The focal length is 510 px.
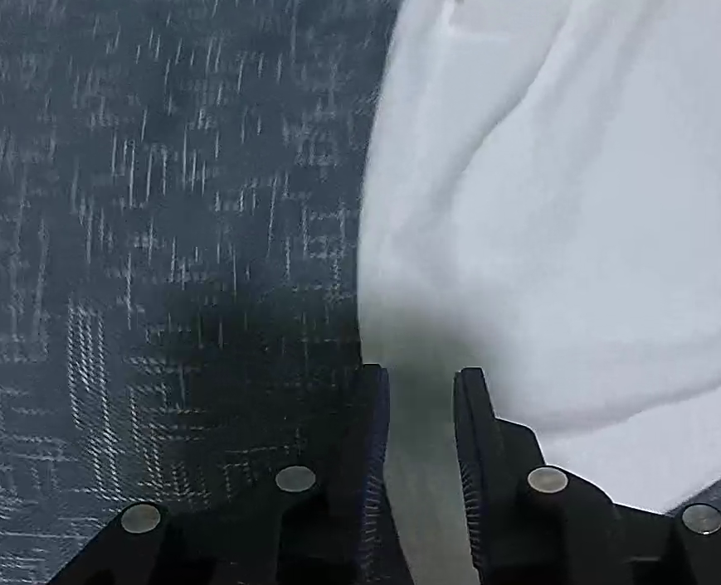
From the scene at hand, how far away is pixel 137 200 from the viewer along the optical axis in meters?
0.129

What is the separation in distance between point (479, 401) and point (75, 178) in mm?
121

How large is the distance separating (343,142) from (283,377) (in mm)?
67

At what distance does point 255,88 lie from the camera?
0.138 meters

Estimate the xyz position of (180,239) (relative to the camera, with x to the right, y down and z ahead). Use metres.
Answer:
(-0.049, -0.013, 0.131)

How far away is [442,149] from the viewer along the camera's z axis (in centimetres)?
14.8

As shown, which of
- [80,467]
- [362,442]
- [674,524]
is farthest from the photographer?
[80,467]

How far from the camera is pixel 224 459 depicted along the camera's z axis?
12.6 centimetres

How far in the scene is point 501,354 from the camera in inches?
5.84

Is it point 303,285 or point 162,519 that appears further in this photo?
point 303,285

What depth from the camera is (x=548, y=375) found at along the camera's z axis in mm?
149

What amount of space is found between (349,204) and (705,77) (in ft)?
0.557

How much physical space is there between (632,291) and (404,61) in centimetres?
10.9

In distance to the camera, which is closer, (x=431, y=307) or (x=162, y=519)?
(x=162, y=519)

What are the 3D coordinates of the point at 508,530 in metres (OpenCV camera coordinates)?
(0.023, 0.040, 0.076)

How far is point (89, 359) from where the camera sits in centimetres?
12.4

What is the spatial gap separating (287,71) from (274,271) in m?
0.059

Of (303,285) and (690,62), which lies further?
(690,62)

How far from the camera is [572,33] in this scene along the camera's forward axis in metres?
0.161

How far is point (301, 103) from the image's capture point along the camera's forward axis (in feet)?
0.460

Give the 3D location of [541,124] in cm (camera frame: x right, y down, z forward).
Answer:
(6.0, -5.6, 15.6)

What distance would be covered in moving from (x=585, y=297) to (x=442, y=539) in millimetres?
89

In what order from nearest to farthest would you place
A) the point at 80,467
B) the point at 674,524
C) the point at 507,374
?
the point at 674,524 → the point at 80,467 → the point at 507,374
